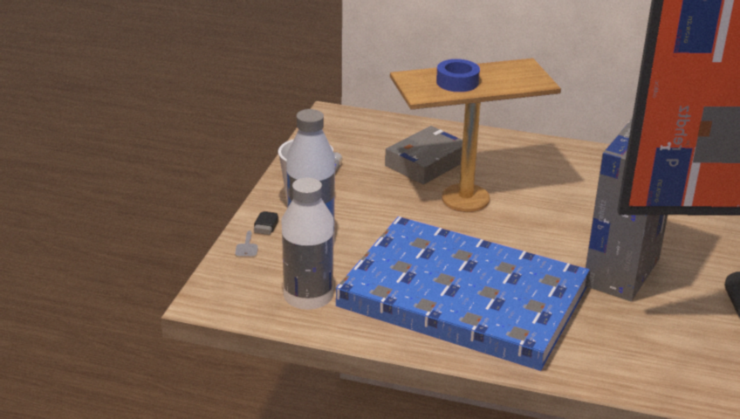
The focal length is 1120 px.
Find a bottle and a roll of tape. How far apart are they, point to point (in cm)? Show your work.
Bottle: at (307, 247), depth ≈ 116.9 cm
Roll of tape: at (457, 75), depth ≈ 128.4 cm
Gap in the image plane ≈ 25.4 cm
Depth gap = 128.4 - 116.9 = 11.5 cm
Straight-line distance = sqrt(gap in the image plane^2 + depth gap^2) = sqrt(25.4^2 + 11.5^2) = 27.9 cm
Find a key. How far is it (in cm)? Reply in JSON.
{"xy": [247, 248], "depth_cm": 130.4}
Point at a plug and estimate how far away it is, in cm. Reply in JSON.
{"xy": [265, 223], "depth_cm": 133.4}
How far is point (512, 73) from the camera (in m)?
1.33
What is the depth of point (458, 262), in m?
1.25
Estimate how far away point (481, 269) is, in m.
1.24
